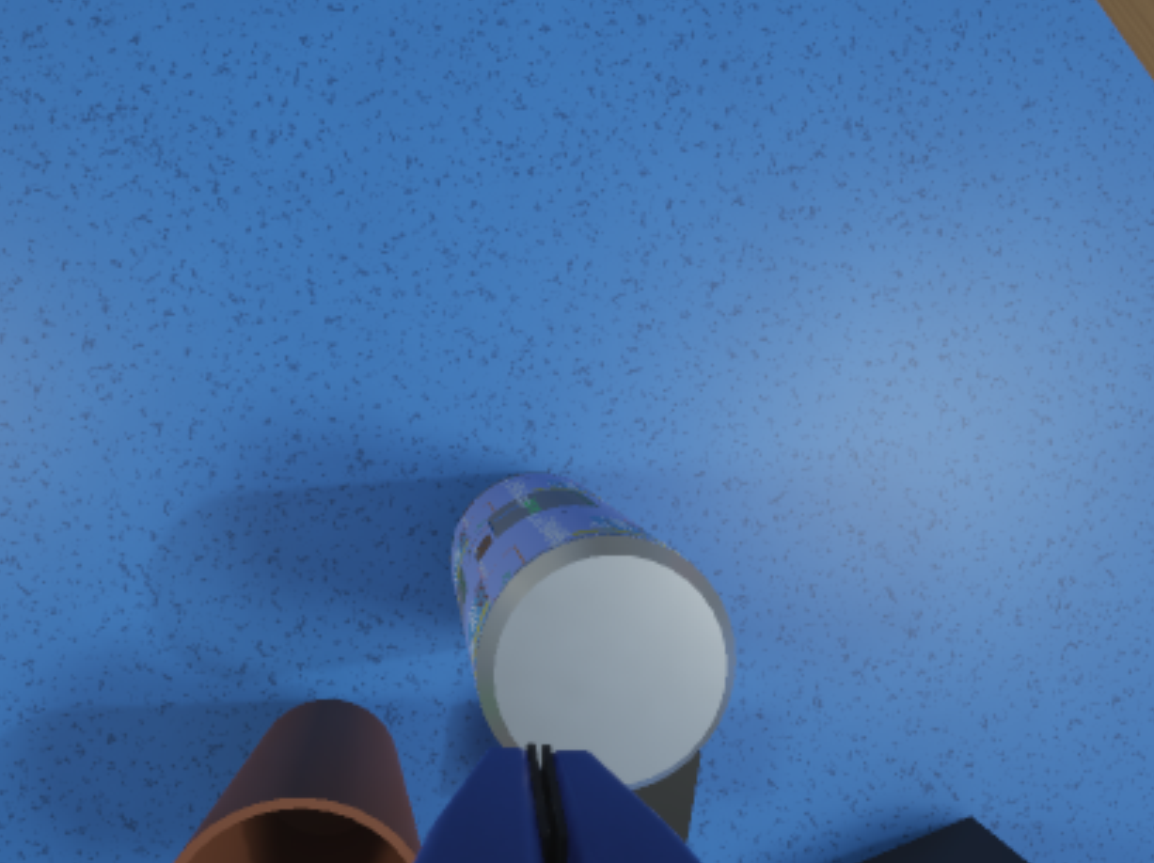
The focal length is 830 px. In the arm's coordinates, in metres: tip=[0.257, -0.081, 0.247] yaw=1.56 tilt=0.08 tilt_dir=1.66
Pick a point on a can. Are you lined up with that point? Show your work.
Can: pixel (588, 630)
Where the gripper would land: (446, 498)
Error right in the picture ≈ 0.028 m
Error up in the picture ≈ -0.012 m
Picture right, in the arm's axes = (cos(yaw), sin(yaw)) = (cos(1.56), sin(1.56)) = (0.011, 1.000)
Picture up, in the arm's axes = (-sin(yaw), cos(yaw)) = (-1.000, 0.011)
Move = error right · picture right + error up · picture up = 0.028 · (0.011, 1.000) + (-0.012) · (-1.000, 0.011) = (0.012, 0.028) m
Goal = tip + move = (0.257, -0.081) + (0.012, 0.028) = (0.269, -0.053) m
Length of the move = √(0.012² + 0.028²) = 0.030 m
Lined up (within 0.02 m)? 0.030 ≥ 0.02, so no
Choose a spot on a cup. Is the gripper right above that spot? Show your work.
Cup: pixel (297, 855)
Where the gripper would land: (446, 498)
Error right in the picture ≈ -0.052 m
Error up in the picture ≈ -0.133 m
Picture right, in the arm's axes = (cos(yaw), sin(yaw)) = (cos(1.56), sin(1.56)) = (0.011, 1.000)
Picture up, in the arm's axes = (-sin(yaw), cos(yaw)) = (-1.000, 0.011)
Move = error right · picture right + error up · picture up = -0.052 · (0.011, 1.000) + (-0.133) · (-1.000, 0.011) = (0.132, -0.053) m
Goal = tip + move = (0.257, -0.081) + (0.132, -0.053) = (0.389, -0.134) m
Length of the move = √(0.132² + (-0.053)²) = 0.142 m
Lined up (within 0.02 m)? 0.142 ≥ 0.02, so no
